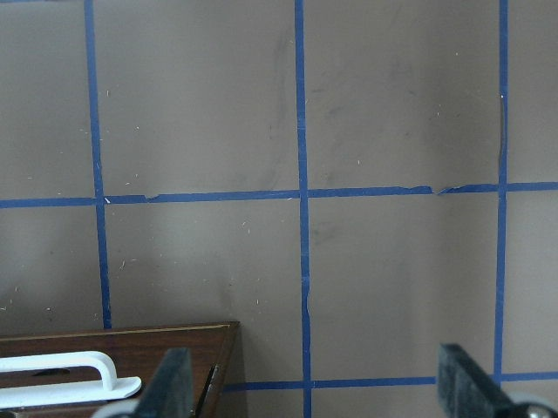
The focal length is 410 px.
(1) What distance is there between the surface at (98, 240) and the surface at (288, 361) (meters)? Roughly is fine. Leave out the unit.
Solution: 0.28
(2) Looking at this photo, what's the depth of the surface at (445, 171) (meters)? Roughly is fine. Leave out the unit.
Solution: 0.49
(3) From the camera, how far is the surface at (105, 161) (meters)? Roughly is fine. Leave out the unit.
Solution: 0.49
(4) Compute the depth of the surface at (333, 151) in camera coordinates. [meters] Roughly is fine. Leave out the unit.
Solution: 0.49
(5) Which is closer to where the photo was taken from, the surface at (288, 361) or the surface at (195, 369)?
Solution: surface at (195, 369)
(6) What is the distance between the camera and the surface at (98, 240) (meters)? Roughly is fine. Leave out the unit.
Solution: 0.49
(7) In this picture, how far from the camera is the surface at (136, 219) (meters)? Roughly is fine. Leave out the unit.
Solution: 0.49
